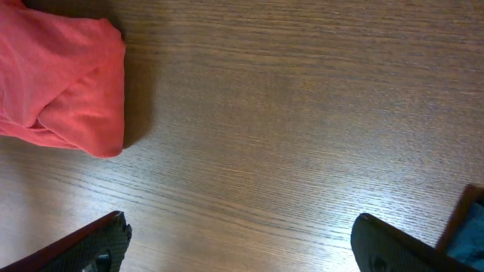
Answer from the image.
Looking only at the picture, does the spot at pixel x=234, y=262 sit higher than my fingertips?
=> no
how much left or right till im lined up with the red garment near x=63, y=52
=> left by 5.6 inches
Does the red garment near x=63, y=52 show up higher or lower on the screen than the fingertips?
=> higher
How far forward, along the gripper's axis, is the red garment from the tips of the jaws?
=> 5.1 inches
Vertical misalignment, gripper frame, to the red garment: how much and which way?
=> up by 2.0 inches
